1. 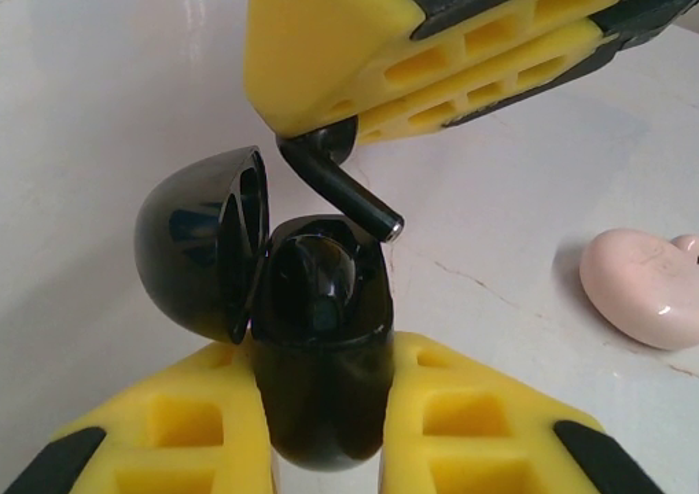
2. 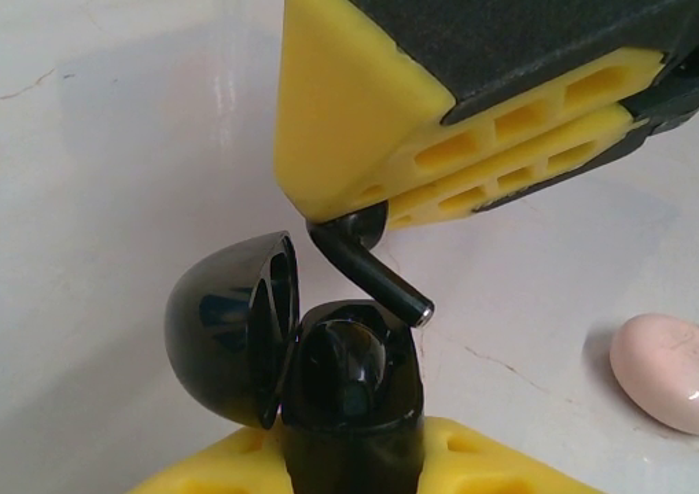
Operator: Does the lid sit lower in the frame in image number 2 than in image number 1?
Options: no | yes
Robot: yes
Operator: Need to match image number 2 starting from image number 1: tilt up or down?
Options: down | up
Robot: up
